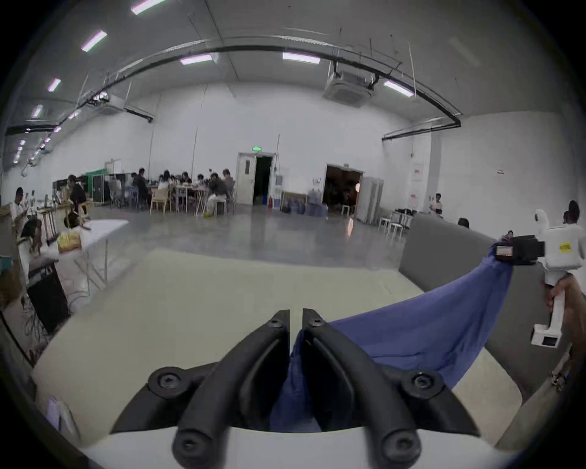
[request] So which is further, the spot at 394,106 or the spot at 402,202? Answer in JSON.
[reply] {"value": "spot at 402,202"}
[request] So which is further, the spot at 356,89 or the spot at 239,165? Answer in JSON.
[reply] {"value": "spot at 239,165"}
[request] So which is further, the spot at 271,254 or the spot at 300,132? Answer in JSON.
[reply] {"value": "spot at 300,132"}
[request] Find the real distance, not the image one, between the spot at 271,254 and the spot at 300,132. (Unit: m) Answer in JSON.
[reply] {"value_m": 5.60}
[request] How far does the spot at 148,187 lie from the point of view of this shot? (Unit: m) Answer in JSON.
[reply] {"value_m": 3.97}
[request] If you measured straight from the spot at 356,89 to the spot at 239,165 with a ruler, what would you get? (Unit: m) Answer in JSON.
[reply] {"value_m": 5.11}
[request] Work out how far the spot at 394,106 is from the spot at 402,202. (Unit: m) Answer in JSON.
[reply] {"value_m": 4.56}
